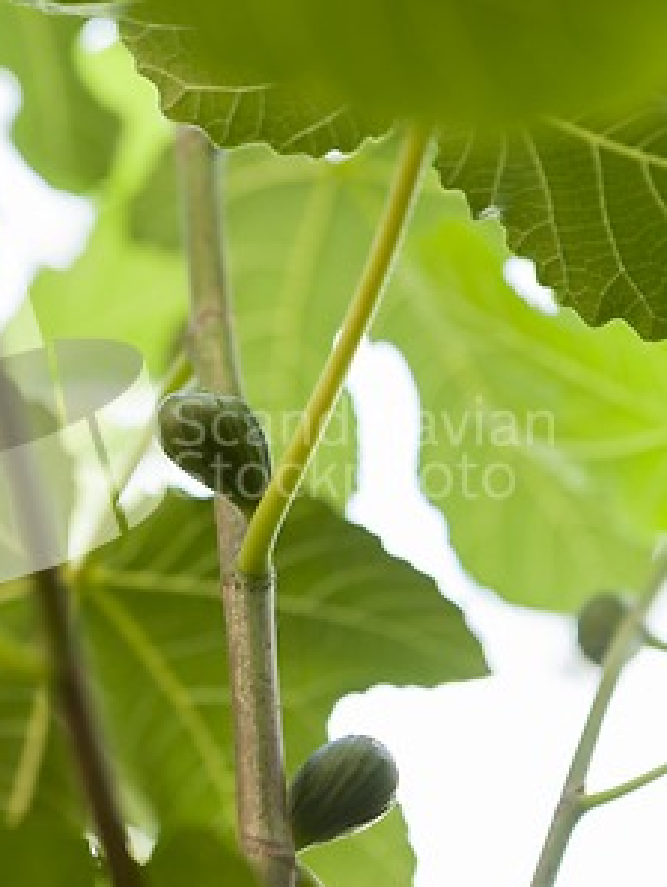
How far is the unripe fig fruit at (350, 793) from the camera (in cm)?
125.8
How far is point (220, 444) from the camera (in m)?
1.264
